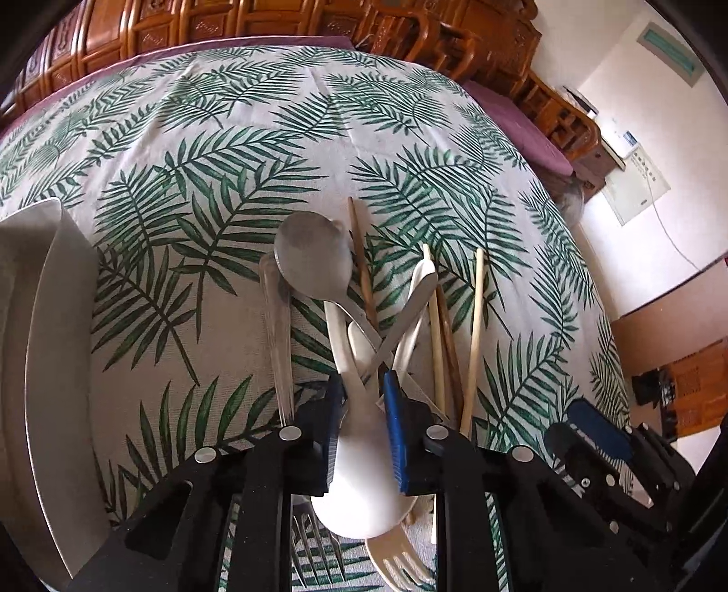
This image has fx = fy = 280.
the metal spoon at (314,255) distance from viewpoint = 15.2 cm
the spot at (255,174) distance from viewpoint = 17.3 cm
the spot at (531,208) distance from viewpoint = 27.6 cm
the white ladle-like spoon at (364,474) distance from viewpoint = 9.6 cm
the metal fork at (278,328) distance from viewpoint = 14.1 cm
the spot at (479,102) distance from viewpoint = 62.2 cm
